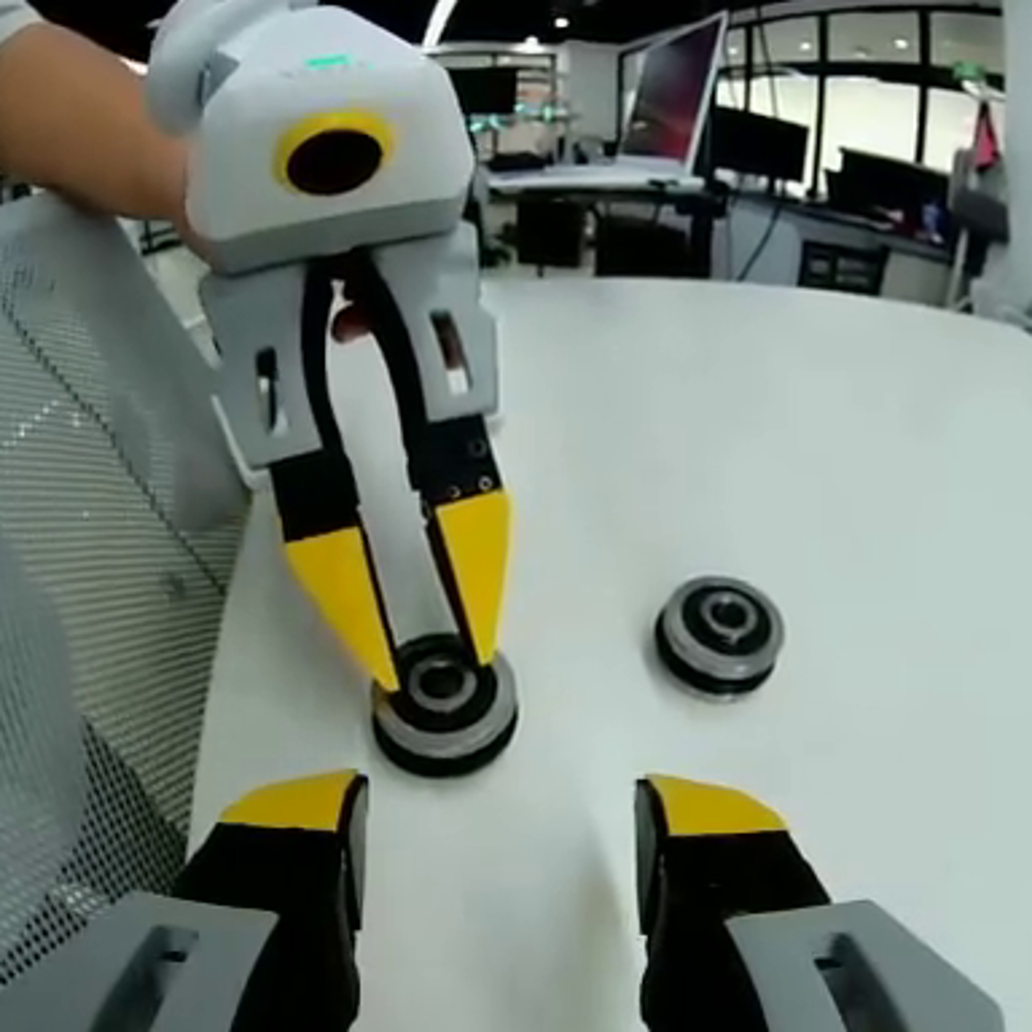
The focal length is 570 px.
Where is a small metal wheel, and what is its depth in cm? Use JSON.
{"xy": [452, 713], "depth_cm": 14.6}
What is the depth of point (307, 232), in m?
0.129
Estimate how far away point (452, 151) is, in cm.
12.1
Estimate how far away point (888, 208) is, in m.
1.886
